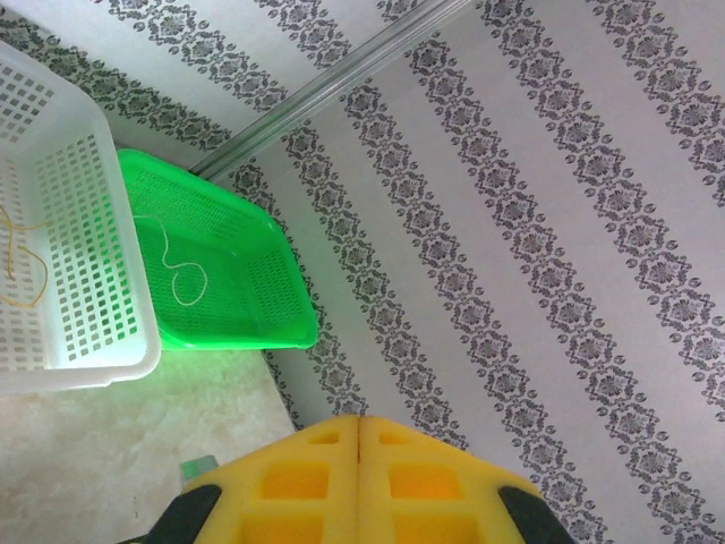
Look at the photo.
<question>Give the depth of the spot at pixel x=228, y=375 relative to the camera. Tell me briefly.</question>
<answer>It's roughly 66.1 centimeters from the lens.</answer>
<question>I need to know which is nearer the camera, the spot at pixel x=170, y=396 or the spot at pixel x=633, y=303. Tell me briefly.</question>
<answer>The spot at pixel x=170, y=396 is nearer.</answer>
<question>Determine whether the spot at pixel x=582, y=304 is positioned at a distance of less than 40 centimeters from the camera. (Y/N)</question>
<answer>N</answer>
